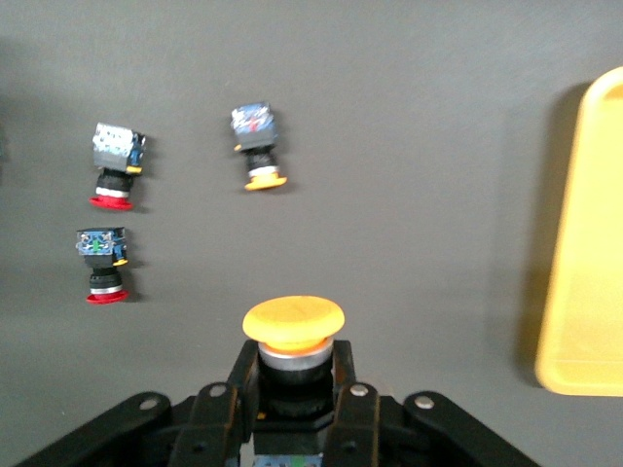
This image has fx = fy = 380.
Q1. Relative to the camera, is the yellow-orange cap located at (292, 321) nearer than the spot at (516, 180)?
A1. yep

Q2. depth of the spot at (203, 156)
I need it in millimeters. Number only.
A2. 378

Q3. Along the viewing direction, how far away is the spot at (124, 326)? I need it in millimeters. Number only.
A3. 413

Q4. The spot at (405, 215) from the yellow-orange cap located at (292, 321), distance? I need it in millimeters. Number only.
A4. 280

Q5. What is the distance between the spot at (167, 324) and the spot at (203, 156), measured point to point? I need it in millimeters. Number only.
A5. 188

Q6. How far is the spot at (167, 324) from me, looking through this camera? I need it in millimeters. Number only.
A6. 412

